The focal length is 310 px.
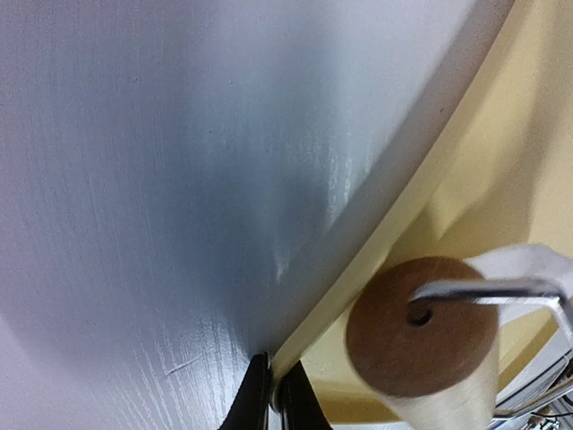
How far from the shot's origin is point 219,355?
0.092 m

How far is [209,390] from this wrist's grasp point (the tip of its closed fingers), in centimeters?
3.2

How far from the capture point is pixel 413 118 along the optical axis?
0.072 m

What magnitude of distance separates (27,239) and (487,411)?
168mm

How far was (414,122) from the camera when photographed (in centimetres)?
7.2

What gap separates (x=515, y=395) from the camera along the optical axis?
25.2cm

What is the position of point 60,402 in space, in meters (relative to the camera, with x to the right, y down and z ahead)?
(-0.096, 0.085, 0.091)

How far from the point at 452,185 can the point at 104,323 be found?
0.113m

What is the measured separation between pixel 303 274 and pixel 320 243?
0.011 m

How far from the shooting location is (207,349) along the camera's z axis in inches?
3.54

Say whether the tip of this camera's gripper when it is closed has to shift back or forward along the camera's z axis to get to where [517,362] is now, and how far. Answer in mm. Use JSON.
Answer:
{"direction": "forward", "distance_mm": 70}

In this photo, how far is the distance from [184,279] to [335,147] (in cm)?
5.2

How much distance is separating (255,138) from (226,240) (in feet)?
0.086

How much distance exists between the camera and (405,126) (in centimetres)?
7.2

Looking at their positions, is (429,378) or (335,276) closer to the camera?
(429,378)

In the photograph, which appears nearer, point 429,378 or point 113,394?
point 429,378

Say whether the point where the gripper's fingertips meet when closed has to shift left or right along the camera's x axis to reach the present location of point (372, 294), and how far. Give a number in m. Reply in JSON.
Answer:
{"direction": "right", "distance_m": 0.026}

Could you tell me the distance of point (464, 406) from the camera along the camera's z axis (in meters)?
0.072

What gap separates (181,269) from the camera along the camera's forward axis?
7.6 cm

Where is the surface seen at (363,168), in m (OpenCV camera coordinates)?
(0.022, -0.010, 0.075)

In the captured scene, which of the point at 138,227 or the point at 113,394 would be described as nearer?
the point at 138,227

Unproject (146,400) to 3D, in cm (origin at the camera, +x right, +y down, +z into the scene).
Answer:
(-5.3, 7.6, 9.7)

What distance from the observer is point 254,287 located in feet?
0.272

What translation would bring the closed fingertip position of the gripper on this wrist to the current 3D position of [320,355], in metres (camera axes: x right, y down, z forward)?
(0.014, -0.002, 0.003)

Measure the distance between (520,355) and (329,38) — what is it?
9.88 inches
